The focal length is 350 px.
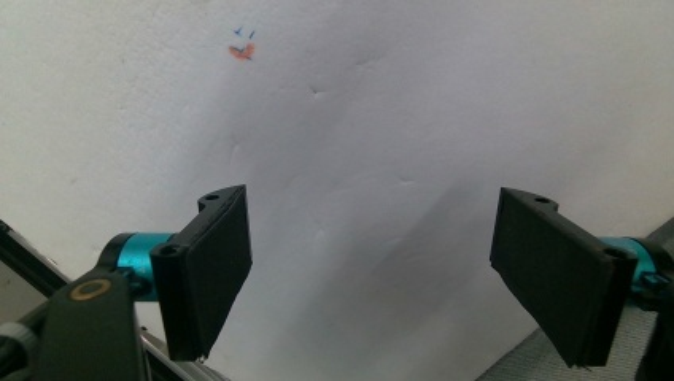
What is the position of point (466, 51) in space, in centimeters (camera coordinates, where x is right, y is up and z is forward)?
(4.1, 4.4, 10.8)

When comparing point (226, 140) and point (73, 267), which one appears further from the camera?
point (73, 267)

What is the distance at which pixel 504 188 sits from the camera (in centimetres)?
11.4

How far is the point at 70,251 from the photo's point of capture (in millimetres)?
156

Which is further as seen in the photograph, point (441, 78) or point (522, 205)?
point (441, 78)

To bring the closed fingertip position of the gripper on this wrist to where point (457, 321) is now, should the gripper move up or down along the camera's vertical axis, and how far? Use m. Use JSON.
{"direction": "down", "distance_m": 0.042}

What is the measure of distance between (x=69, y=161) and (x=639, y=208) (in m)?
0.213

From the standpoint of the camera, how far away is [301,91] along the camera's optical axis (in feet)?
0.393

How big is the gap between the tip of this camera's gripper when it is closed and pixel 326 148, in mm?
28

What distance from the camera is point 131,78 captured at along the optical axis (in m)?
0.130

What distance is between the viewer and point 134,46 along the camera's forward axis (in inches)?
4.98

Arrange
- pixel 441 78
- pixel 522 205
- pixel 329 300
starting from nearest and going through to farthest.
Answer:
pixel 522 205 < pixel 441 78 < pixel 329 300

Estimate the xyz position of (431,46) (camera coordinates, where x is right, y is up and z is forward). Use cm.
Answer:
(3.0, 4.6, 10.9)

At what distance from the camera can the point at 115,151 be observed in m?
0.139

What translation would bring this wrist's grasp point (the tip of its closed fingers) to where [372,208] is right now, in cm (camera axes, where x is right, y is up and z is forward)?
(0.3, 0.1, 1.2)

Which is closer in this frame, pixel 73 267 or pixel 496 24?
pixel 496 24

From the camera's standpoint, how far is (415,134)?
0.117 metres

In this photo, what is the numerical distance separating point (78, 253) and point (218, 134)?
0.092 metres

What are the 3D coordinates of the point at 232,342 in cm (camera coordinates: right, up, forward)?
(-4.6, -6.7, 15.2)

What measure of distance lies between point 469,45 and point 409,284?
86 mm

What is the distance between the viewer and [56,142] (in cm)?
14.3

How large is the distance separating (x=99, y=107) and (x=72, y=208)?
0.049 m

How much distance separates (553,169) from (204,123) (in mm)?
123

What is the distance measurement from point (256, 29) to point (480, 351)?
0.144 metres

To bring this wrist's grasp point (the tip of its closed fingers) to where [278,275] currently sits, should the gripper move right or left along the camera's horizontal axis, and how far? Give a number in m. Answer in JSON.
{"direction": "left", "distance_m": 0.033}

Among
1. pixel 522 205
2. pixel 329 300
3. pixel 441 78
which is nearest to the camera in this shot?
pixel 522 205

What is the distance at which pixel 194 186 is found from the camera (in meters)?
0.137
